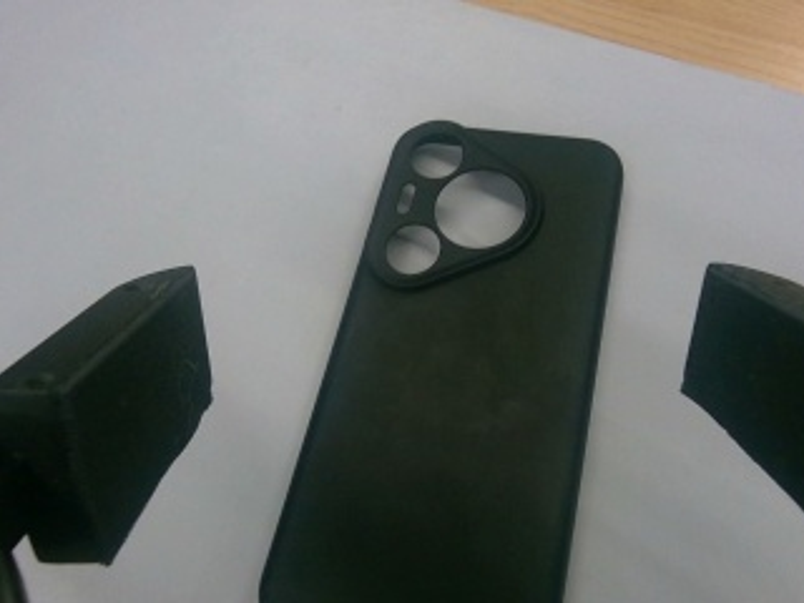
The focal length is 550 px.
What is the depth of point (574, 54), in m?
0.21
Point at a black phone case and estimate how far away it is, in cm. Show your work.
Location: (430, 516)
Edges: (330, 357), (589, 395)
Span in pixels = √((589 - 330)² + (395 - 357)²) = 262 px
Actual span ≈ 7.6 cm
Distance = focal length × actual span / span in pixels = 550 × 7.6 / 262 = 16.0 cm
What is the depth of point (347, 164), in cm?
20.4
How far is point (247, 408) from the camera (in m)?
0.17
